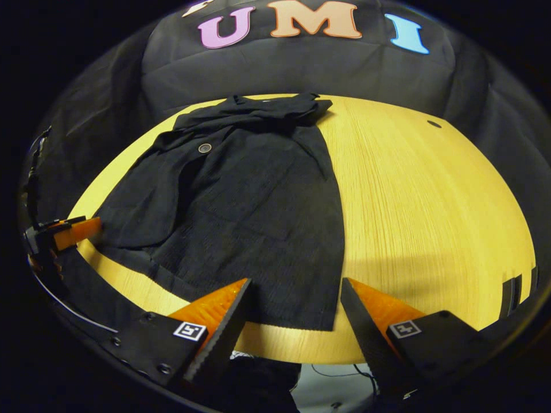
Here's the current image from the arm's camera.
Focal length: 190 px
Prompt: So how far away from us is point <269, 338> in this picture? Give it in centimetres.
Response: The depth is 10.9 centimetres.

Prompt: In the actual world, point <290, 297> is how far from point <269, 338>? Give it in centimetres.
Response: ~4.2 centimetres

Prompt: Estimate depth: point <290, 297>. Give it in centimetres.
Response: Around 12.9 centimetres.

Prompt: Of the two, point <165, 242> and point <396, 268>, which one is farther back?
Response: It would be point <165, 242>.

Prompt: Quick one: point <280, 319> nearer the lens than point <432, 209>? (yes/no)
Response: yes

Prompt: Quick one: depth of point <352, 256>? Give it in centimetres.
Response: About 14.7 centimetres.

